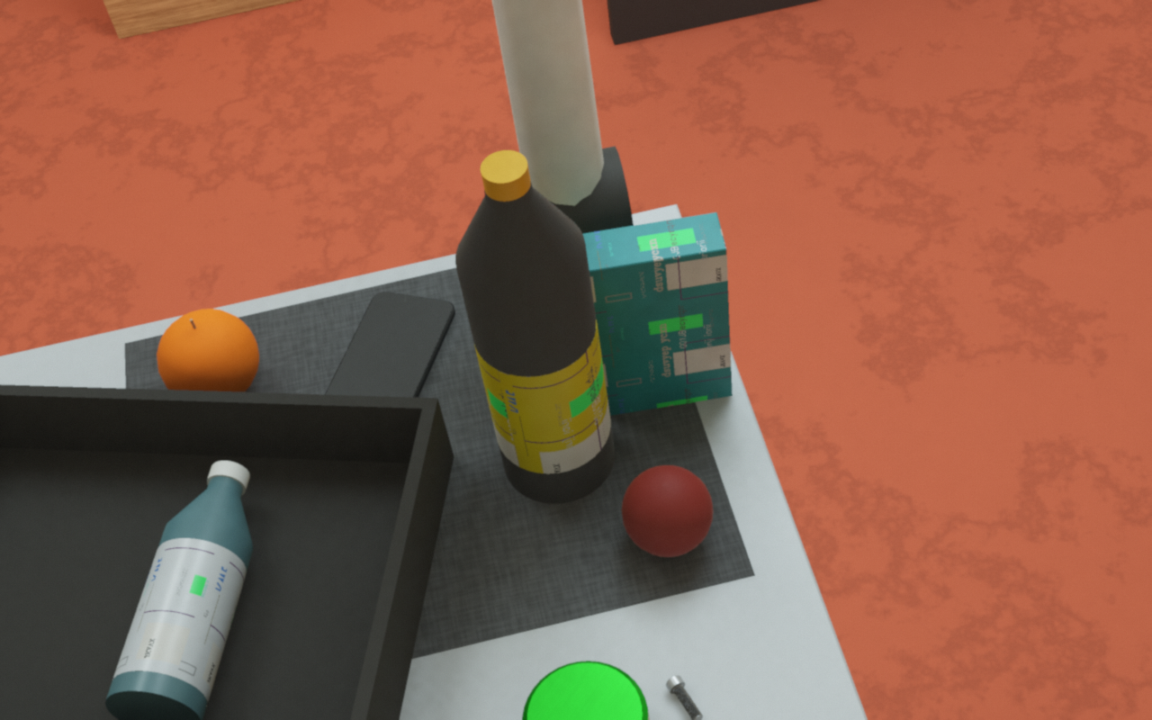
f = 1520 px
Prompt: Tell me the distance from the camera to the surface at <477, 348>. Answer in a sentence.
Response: The surface at <477, 348> sits 106.0 centimeters from the camera.

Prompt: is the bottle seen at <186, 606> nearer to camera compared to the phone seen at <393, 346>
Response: yes

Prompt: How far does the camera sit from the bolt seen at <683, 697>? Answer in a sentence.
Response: Seen from the camera, the bolt seen at <683, 697> lies at a depth of 104.0 centimeters.

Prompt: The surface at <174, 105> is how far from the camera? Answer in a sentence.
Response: The picture puts the surface at <174, 105> at a depth of 264.1 centimeters.

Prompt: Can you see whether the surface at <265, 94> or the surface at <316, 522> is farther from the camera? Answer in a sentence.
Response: Between the surface at <265, 94> and the surface at <316, 522>, the greater distance from the camera belongs to the surface at <265, 94>.

